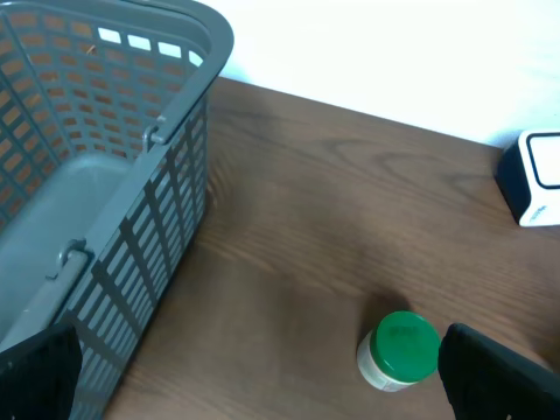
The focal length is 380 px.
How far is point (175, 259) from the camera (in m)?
0.445
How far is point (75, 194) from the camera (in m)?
0.537
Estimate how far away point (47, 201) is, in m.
0.526
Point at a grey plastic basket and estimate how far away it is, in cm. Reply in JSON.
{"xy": [46, 111], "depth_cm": 48.2}
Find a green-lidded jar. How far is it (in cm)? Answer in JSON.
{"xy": [398, 349], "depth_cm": 37.2}
